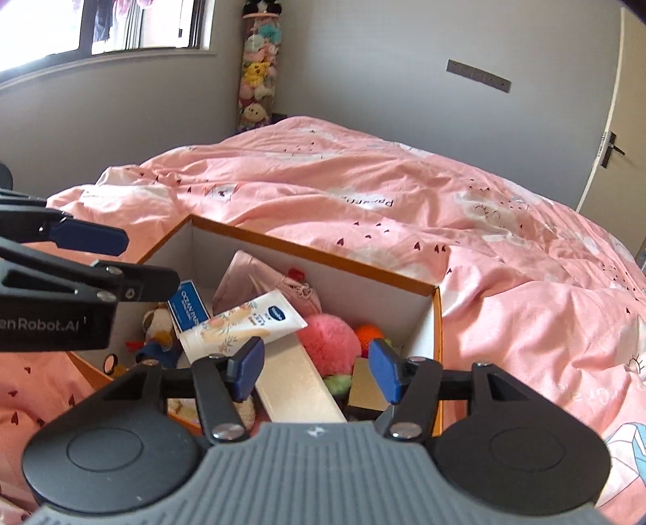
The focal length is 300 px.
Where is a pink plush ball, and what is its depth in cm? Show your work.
Position in the image: (333, 347)
Edge pixels: (313, 315), (349, 374)
Apparent span = sqrt((349 - 313)^2 + (374 - 315)^2) = 69 px
Physical span ≈ 7.0 cm
Distance = focal length * physical span / apparent span = 300 * 7.0 / 69 = 30.4 cm
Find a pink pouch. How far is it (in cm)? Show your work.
Position in the image: (247, 279)
Edge pixels: (220, 283), (308, 284)
Apparent span = sqrt((308 - 220)^2 + (284 - 283)^2) = 88 px
Physical span ≈ 9.7 cm
Distance = focal length * physical span / apparent span = 300 * 9.7 / 88 = 33.1 cm
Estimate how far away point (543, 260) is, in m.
0.607
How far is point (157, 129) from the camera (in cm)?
146.1
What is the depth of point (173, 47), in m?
1.283
